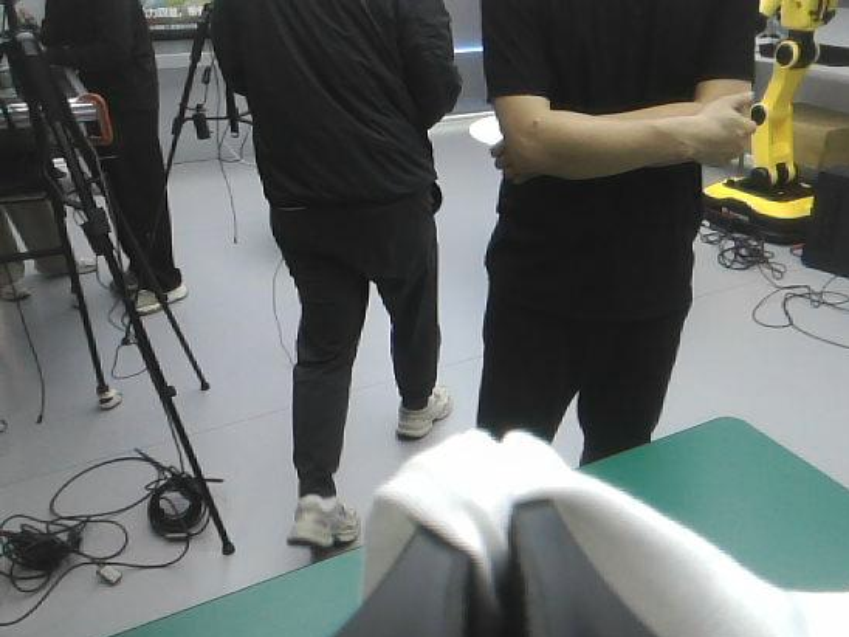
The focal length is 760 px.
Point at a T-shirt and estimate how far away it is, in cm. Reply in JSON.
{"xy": [600, 247], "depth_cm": 118.2}
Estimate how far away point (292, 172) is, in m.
1.625
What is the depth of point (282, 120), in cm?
156.0
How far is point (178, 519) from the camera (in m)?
2.089
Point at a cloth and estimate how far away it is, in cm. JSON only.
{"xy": [346, 81], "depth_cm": 152.7}
